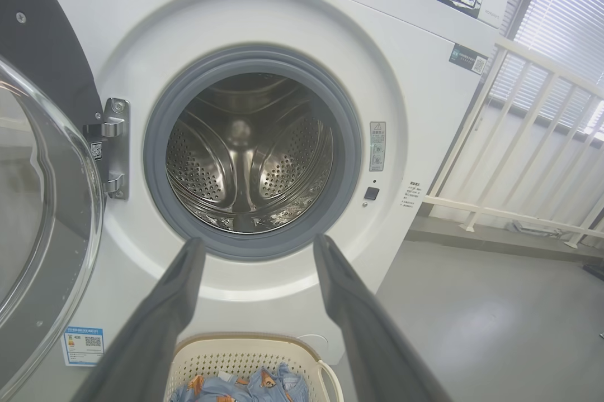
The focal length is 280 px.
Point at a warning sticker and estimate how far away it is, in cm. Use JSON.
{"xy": [377, 124], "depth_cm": 40.7}
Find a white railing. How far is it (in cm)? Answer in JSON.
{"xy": [521, 180], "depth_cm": 136.9}
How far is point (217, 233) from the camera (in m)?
0.482
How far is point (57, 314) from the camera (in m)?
0.282
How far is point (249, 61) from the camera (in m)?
0.342
